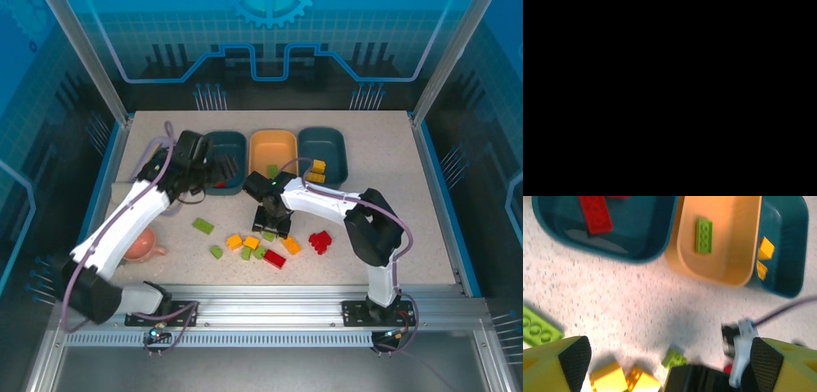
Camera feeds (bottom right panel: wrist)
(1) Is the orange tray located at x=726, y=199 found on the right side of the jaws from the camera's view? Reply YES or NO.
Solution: YES
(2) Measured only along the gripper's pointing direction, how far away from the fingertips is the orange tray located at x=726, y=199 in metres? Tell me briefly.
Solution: 0.373 meters more.
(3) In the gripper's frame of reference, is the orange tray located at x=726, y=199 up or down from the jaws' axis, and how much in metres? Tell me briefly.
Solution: Go 0.037 meters up.
